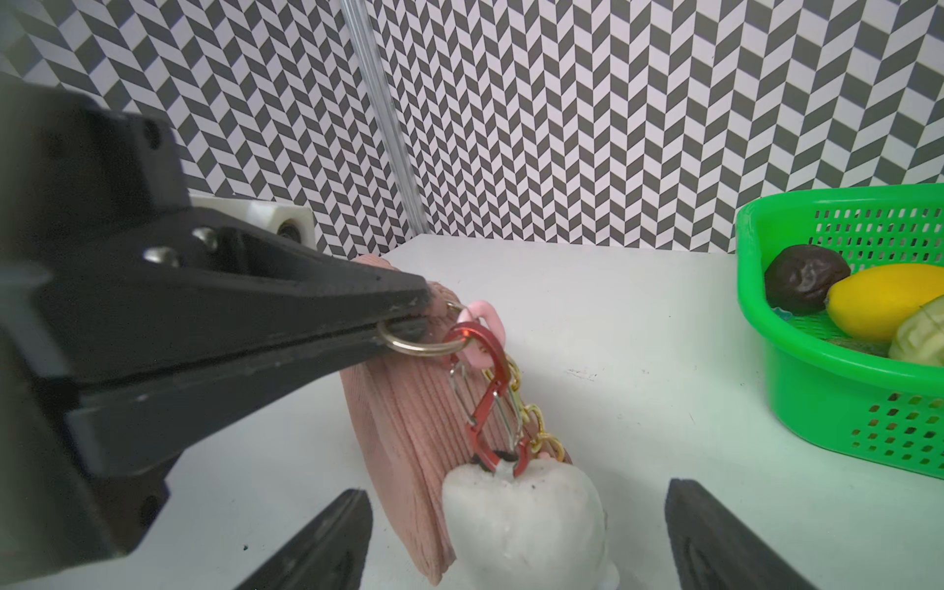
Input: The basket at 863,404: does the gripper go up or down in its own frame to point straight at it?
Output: down
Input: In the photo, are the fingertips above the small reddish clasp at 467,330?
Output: no
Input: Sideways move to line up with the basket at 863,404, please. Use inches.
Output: 8.0 right
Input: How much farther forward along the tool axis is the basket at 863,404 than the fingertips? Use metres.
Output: 0.078
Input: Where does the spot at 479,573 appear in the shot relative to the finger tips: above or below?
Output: below
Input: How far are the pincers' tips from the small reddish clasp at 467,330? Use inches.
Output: 1.8
